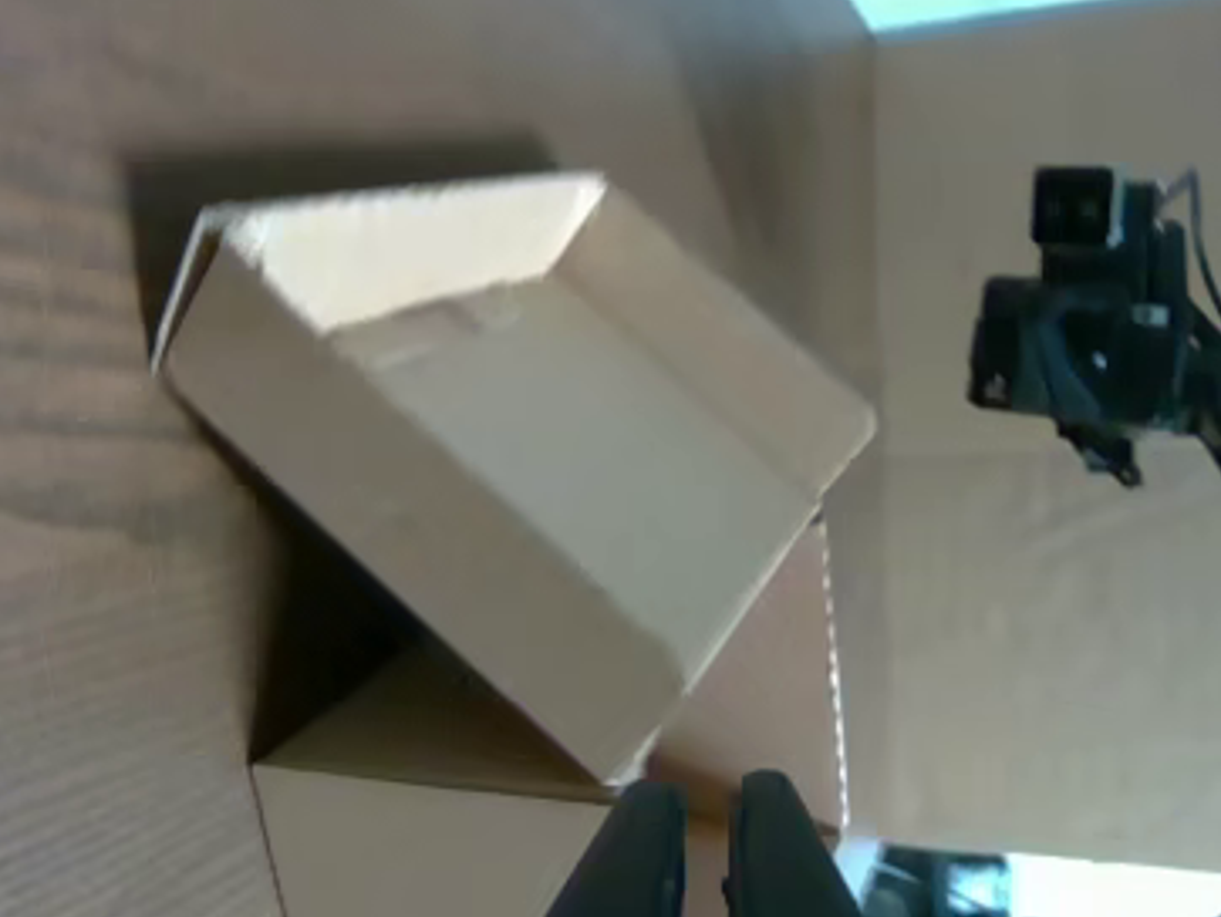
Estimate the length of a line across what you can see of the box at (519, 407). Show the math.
True size ≈ 16.0 cm
Edges: (285, 203), (747, 607)
Size in pixels = √((747 − 285)² + (607 − 203)²) = 614 px
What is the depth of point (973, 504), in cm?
105.4
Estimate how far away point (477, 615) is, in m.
0.236
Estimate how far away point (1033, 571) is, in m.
1.038
